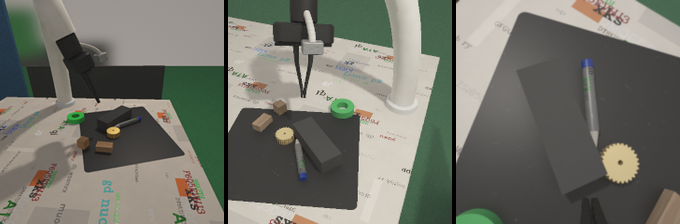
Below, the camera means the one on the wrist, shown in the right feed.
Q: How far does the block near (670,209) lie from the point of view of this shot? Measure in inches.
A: Roughly 7.9 in.
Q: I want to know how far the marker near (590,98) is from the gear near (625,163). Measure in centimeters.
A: It comes to 8.9 cm.
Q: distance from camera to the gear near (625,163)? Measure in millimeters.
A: It's 212 mm away.
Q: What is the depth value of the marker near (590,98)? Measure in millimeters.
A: Close to 229 mm.
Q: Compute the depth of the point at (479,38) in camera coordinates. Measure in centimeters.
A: Roughly 25.6 cm from the viewpoint.
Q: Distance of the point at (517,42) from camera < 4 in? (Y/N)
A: N
